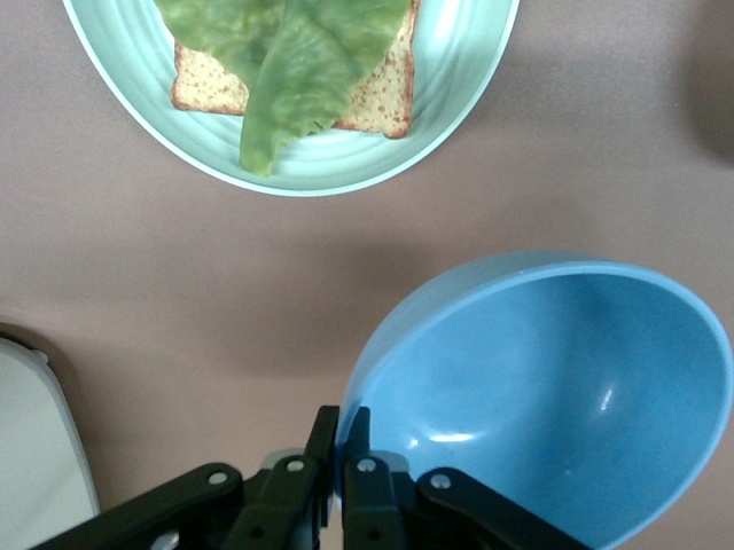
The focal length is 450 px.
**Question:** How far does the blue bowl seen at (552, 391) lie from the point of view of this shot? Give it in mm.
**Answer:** 195 mm.

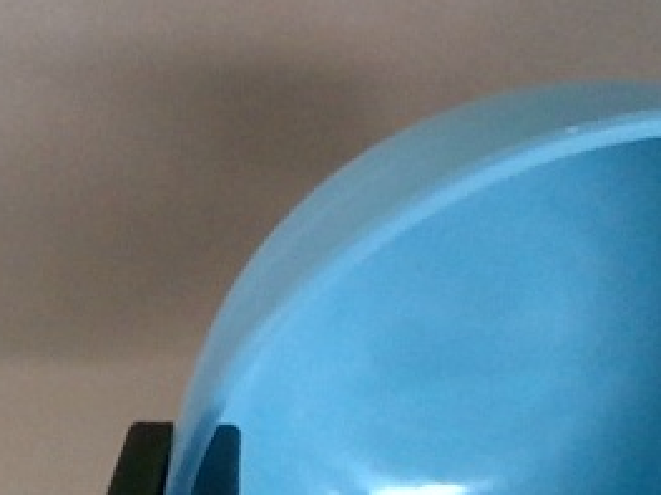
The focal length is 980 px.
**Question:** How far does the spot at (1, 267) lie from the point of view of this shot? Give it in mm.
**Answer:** 290 mm.

